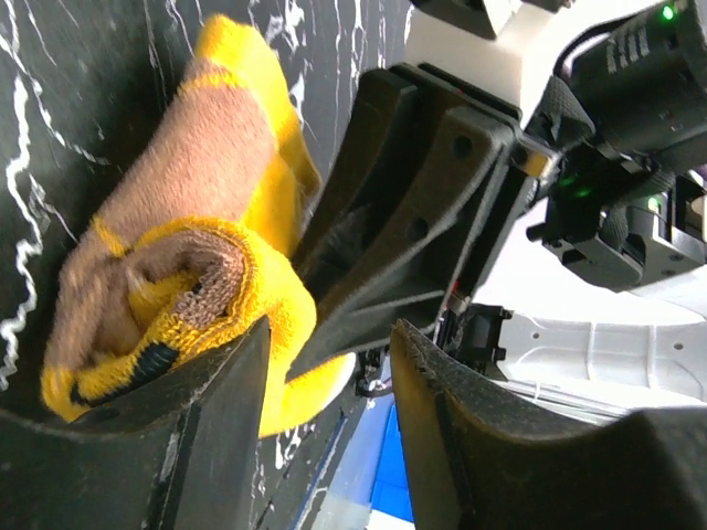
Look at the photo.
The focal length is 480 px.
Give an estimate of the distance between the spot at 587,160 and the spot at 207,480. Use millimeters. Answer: 245mm
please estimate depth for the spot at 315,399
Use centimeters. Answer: 20.6cm
